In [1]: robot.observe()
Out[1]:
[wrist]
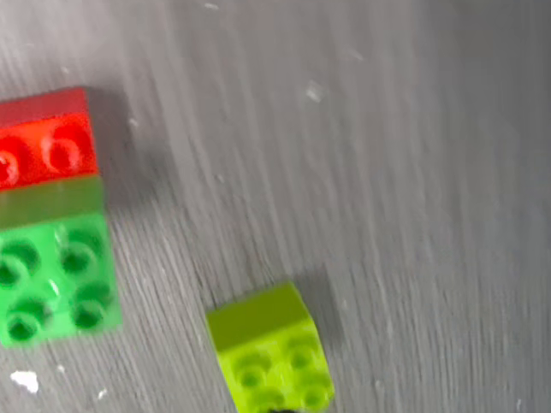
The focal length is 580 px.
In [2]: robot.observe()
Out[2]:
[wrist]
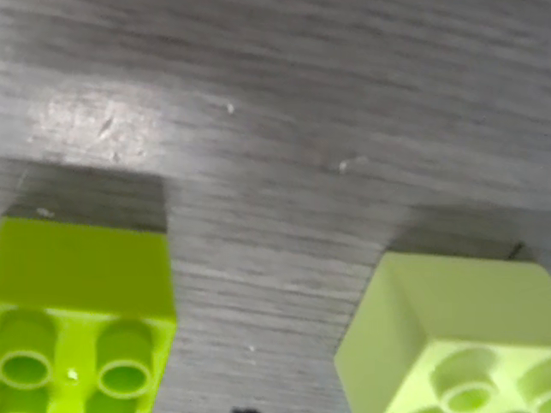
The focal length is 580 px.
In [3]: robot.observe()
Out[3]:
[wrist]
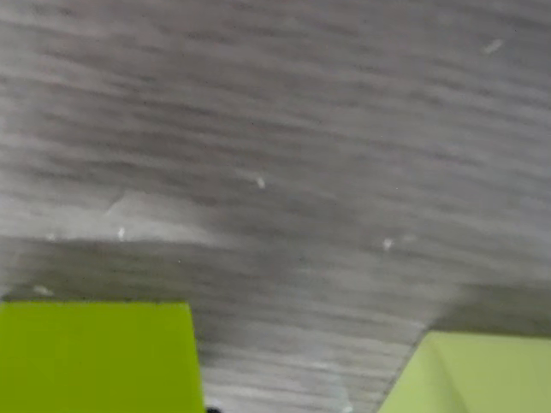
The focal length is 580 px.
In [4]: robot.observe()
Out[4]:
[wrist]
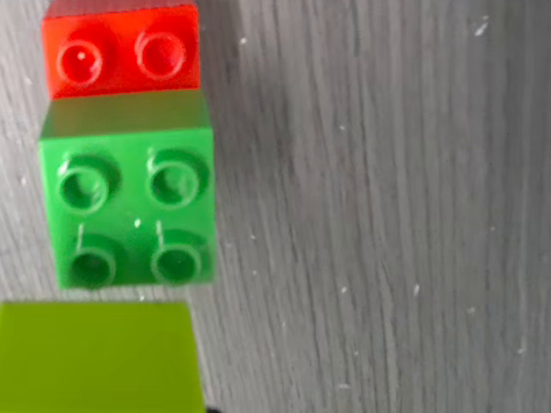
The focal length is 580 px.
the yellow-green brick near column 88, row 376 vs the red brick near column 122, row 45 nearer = the yellow-green brick
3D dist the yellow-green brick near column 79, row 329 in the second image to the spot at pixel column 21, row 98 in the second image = 3.6cm
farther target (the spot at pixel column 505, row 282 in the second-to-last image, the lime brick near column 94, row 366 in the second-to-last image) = the spot at pixel column 505, row 282 in the second-to-last image
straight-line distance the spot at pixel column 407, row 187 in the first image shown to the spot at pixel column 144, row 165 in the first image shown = 8.6cm
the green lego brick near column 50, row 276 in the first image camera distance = 13.6cm
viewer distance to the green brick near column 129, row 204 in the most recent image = 10.5cm
